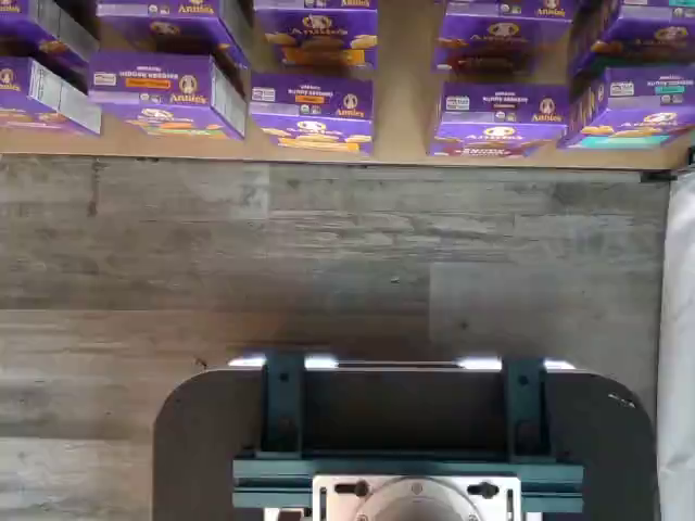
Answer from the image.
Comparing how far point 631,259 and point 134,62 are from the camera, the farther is point 631,259.
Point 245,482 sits 24.3 inches from the camera.
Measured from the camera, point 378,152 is 36.4 inches away.
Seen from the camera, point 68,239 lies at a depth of 40.1 inches.
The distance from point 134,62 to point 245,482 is 18.3 inches.
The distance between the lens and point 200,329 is 39.9 inches.
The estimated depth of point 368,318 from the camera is 39.5 inches.
